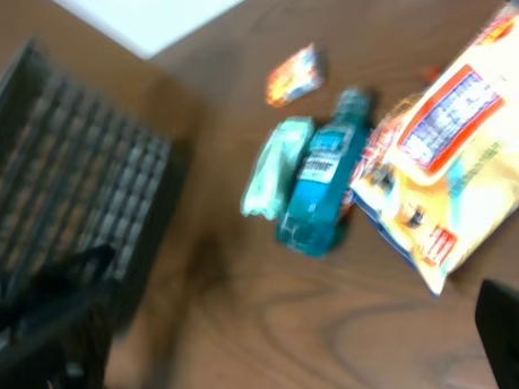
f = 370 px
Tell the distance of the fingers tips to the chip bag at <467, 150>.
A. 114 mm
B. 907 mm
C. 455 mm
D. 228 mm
D. 228 mm
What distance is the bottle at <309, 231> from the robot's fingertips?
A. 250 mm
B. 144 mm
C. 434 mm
A. 250 mm
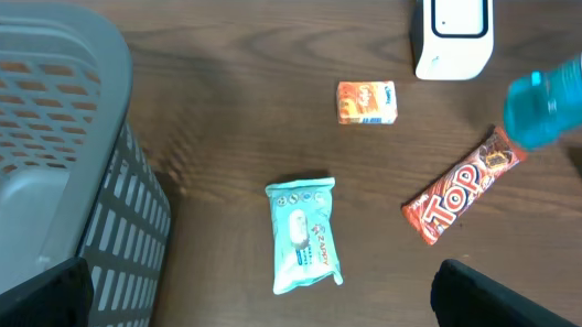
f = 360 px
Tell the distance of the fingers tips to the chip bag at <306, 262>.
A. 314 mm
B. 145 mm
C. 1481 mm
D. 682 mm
A. 314 mm
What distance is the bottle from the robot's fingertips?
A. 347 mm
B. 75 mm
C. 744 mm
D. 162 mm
A. 347 mm
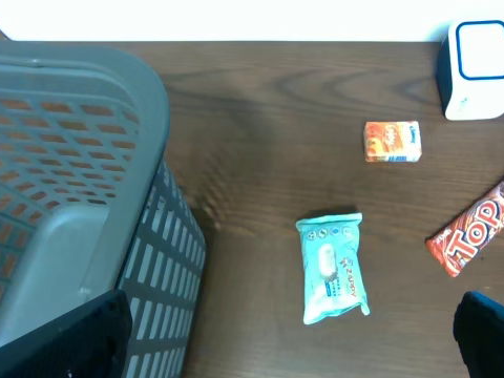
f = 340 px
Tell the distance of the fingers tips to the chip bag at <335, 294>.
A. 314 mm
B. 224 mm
A. 314 mm
